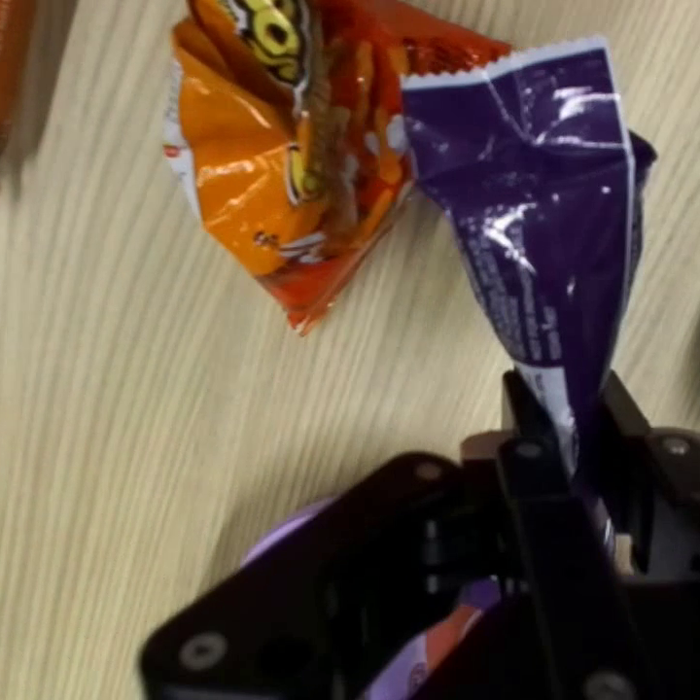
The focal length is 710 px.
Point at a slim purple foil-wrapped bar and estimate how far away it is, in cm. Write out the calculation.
Pixel: (532, 163)
Endpoints: (471, 282), (641, 206)
Span in pixels = √((641 − 471)² + (282 − 206)²) = 186 px
True span ≈ 3.5 cm
Depth = focal length × true span ÷ span in pixels = 710 × 3.5 ÷ 186 = 13.4 cm
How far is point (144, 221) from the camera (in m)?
0.257
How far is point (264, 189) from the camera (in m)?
0.196
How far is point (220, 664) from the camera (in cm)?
8.2
